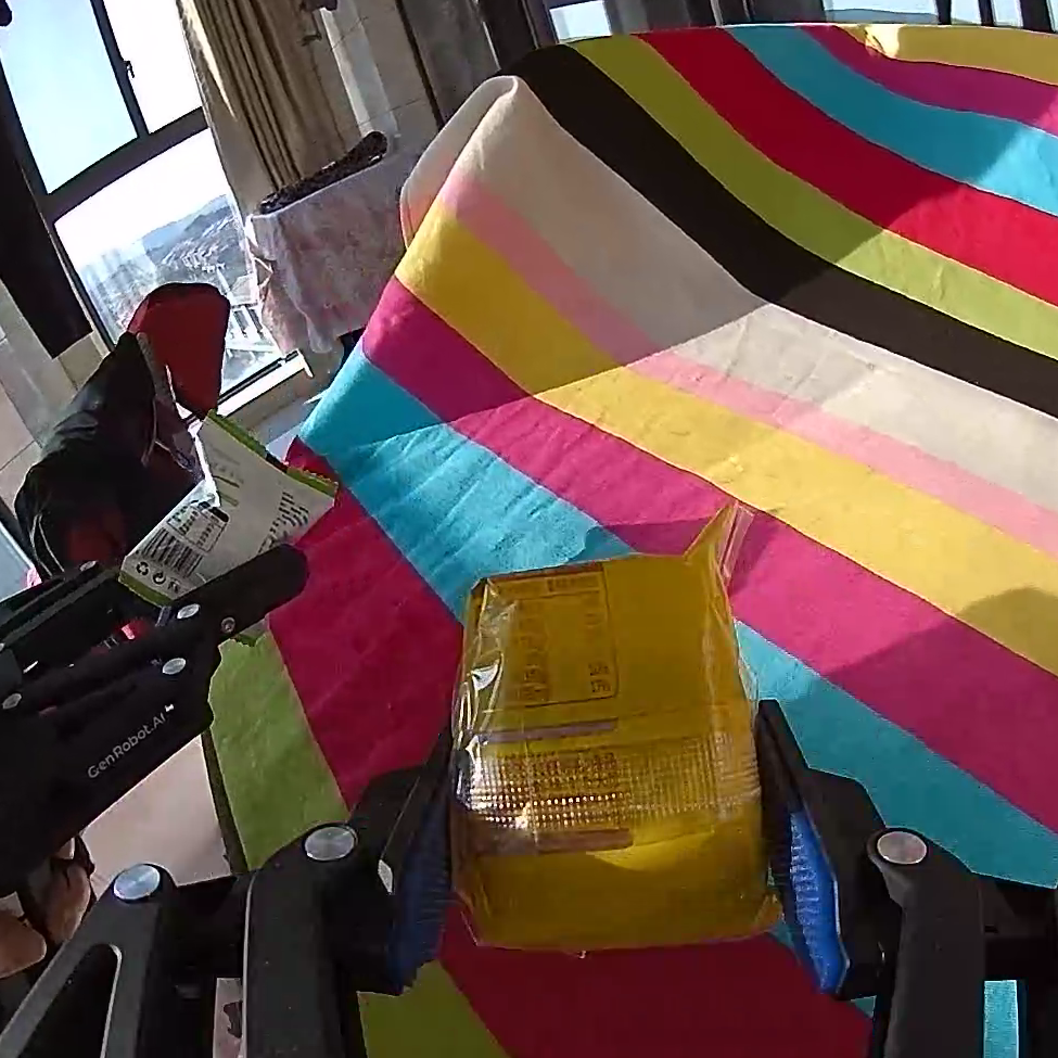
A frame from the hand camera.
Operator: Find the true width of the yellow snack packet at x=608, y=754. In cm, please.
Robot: approx. 4.8 cm
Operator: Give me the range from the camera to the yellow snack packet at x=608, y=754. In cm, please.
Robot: approx. 9.7 cm
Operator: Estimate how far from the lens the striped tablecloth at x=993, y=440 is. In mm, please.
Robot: approx. 241 mm
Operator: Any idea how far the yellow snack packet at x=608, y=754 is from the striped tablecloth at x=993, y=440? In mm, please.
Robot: approx. 225 mm
